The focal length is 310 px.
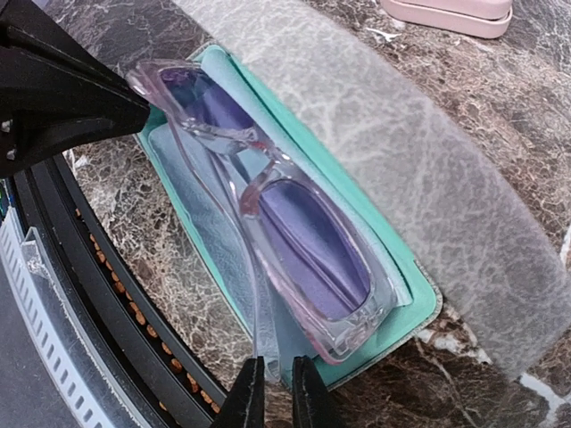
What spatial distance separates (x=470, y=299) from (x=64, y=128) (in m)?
0.149

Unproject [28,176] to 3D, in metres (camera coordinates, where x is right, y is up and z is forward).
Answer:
(-0.219, 0.034, 0.207)

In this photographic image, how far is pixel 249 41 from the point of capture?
4.8 cm

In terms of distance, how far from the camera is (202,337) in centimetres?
13.3

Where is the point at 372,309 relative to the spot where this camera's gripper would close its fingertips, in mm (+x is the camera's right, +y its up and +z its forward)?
(31, 20, 2)

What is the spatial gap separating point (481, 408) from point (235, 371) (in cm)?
11.1

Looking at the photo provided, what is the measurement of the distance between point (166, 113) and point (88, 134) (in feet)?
0.129

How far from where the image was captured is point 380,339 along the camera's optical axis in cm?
9.6

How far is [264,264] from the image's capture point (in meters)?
0.096

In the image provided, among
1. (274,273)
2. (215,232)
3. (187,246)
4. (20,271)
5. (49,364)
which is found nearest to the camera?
(274,273)

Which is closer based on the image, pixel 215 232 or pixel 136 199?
pixel 215 232

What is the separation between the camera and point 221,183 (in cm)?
10.6

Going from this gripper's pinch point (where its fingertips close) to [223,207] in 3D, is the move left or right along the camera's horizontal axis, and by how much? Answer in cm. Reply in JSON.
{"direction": "left", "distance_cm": 1.9}

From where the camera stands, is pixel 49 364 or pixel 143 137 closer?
pixel 143 137

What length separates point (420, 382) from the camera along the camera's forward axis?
10.1 centimetres

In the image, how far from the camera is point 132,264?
15.2 cm

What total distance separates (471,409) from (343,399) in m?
0.057

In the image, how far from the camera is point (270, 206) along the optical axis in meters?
0.100

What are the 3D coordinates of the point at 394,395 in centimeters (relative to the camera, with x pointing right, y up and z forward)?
(4.8, -7.4, 10.3)

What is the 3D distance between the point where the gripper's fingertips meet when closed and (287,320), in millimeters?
18

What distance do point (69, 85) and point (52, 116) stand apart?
3.2 centimetres

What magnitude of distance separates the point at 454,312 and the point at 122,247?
0.546 ft

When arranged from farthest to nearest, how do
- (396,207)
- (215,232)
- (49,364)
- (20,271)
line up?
(20,271) → (49,364) → (215,232) → (396,207)

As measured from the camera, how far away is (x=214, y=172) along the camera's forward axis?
10.7cm

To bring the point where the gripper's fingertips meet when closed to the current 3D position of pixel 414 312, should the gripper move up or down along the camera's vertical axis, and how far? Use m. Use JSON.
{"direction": "up", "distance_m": 0.018}

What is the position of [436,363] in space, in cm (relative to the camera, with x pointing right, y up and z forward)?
(6.3, -5.9, 10.1)

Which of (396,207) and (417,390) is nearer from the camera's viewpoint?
(396,207)
